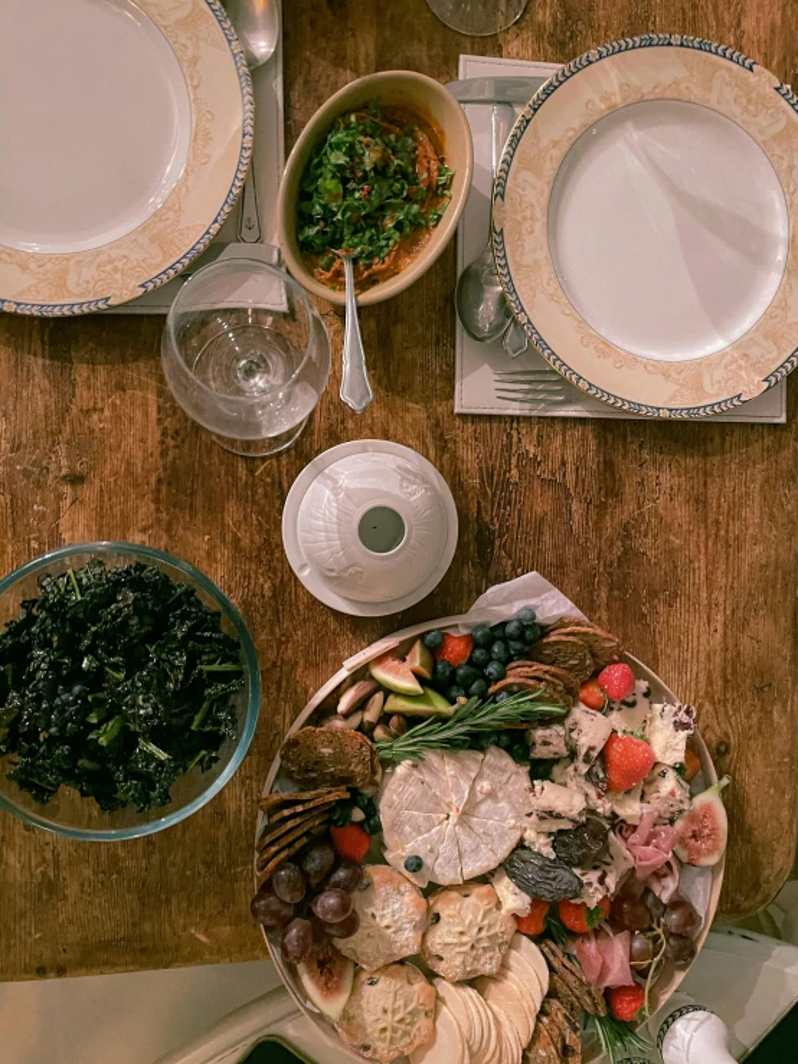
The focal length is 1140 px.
**the camera and the cracker at pixel (x=330, y=758) less than 340 millimetres apart?
a: No b: Yes**
a

**Does the gap between the lens and the rosemary sprig at pixel (x=467, y=724) exceed 460 millimetres?
a: Yes b: No**
a

**Need depth of the silver spoon at pixel (x=481, y=271) from the camera.
a: 827 millimetres b: 1546 millimetres**
a

**Quick one: depth of the empty wine glass at pixel (x=245, y=354)?
a: 436 millimetres b: 237 millimetres c: 800 millimetres**
c

**Along the viewing direction, how far away is the butter dish lid?
a: 1171 millimetres b: 2601 millimetres c: 785 millimetres d: 1745 millimetres**
c

**From where this photo was taken, how far away is the point at (x=751, y=490)?
a: 883 millimetres b: 510 millimetres**
a

